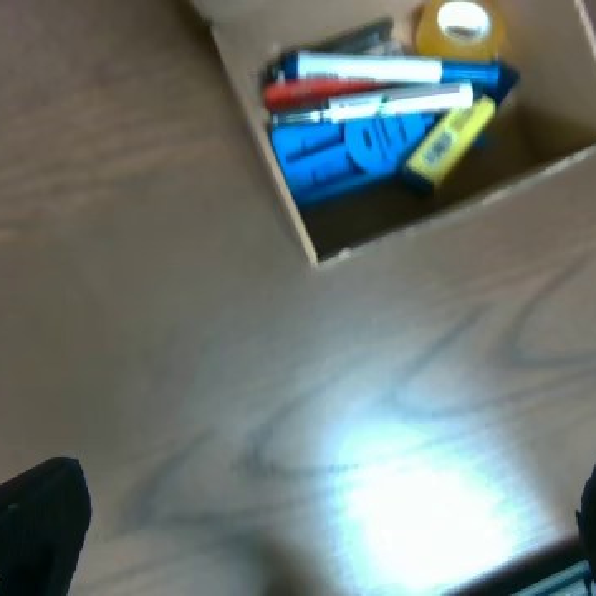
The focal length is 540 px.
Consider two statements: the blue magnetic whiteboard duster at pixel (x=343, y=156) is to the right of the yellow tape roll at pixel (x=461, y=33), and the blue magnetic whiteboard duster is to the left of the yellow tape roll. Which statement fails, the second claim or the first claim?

the first claim

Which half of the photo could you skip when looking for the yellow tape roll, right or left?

left

